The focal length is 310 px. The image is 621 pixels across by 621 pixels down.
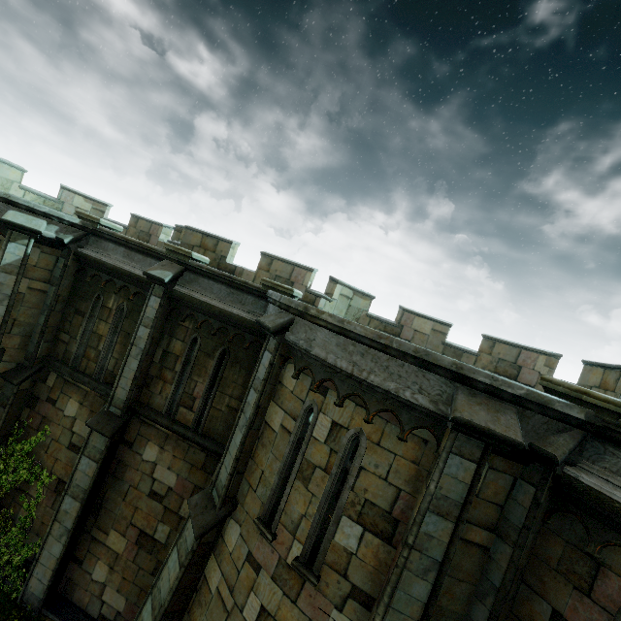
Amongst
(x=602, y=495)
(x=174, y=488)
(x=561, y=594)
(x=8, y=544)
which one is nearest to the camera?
(x=602, y=495)

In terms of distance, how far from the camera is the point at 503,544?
4.52 metres

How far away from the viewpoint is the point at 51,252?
952cm

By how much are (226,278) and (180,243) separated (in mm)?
6051

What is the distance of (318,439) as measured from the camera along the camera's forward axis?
5.57 m

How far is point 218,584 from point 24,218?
10423 millimetres

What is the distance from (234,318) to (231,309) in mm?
320

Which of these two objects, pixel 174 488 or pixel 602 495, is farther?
pixel 174 488

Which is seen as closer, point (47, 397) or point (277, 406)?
point (277, 406)

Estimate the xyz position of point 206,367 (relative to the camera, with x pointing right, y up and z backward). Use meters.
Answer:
(-2.98, -1.62, -8.87)

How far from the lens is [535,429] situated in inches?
171

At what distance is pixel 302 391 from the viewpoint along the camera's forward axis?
19.9 feet

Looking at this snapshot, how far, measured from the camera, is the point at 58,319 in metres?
9.97

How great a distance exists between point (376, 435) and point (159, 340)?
7033 mm

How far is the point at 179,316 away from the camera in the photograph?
9.14 m

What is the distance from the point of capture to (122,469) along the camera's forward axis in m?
9.02

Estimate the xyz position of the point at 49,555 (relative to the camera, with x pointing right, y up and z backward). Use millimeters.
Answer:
(-7165, -6713, -8508)

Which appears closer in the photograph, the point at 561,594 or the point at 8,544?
the point at 561,594

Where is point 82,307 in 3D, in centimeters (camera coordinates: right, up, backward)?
(-725, 11, -990)

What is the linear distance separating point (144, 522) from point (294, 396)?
6.54 meters

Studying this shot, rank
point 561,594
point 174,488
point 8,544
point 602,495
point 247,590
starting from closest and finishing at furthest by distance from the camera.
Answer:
point 602,495, point 561,594, point 247,590, point 174,488, point 8,544

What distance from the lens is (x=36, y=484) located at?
9.44 meters

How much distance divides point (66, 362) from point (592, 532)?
13.0m
